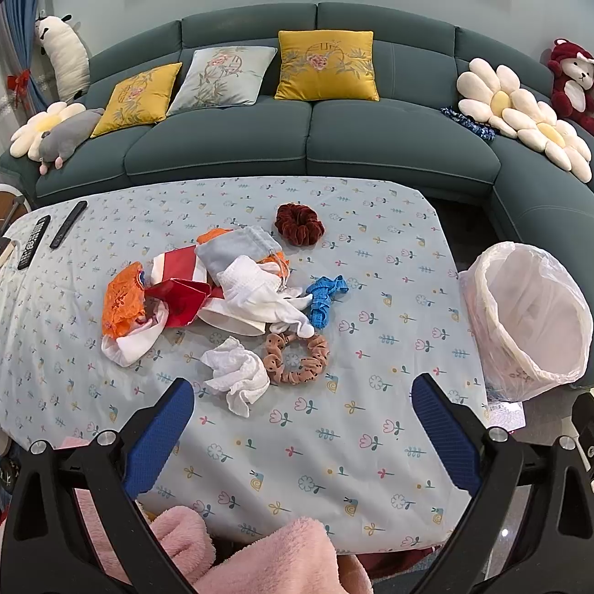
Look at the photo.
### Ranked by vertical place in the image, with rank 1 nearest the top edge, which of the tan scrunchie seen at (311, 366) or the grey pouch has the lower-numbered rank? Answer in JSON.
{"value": "the grey pouch"}

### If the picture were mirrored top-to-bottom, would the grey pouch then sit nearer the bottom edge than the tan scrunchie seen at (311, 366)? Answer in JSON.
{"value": "yes"}

